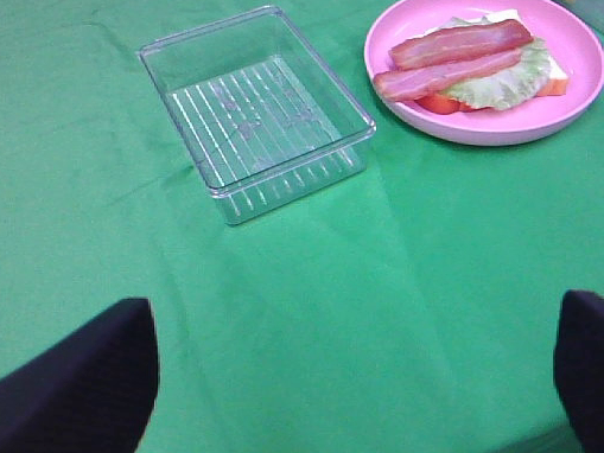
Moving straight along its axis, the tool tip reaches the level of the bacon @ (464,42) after 43 centimeters.
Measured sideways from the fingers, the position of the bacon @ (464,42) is 10 centimeters right.
